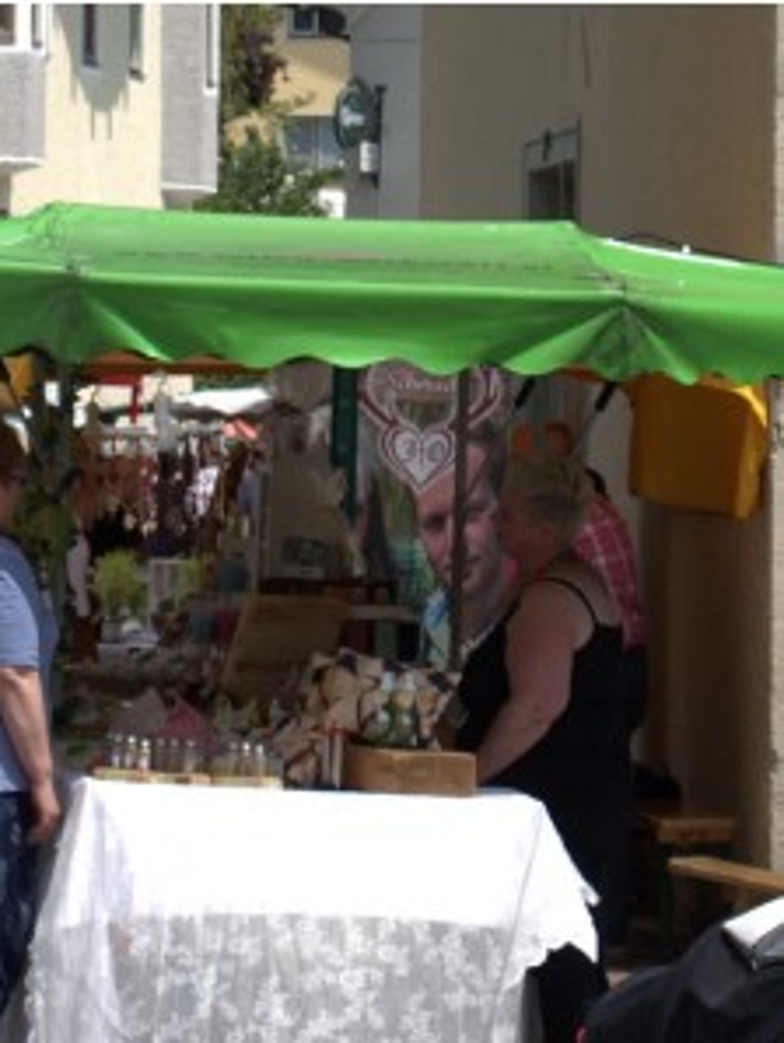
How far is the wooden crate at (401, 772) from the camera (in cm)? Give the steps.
Edges: (342, 765), (476, 777)
Actual size ≈ 32.4 cm
Size in the image = √((476 - 342)² + (777 - 765)²) = 135 px
Focal length ≈ 5570 px
Depth = focal length × actual size / size in the image = 5570 × 32.4 / 135 = 1336.8 cm
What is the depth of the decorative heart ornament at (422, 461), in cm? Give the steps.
Edges: (382, 454), (453, 454)
Actual size ≈ 27.4 cm
Size in the image = 453 - 382 = 71 px
Depth = focal length × actual size / size in the image = 5570 × 27.4 / 71 = 2149.5 cm
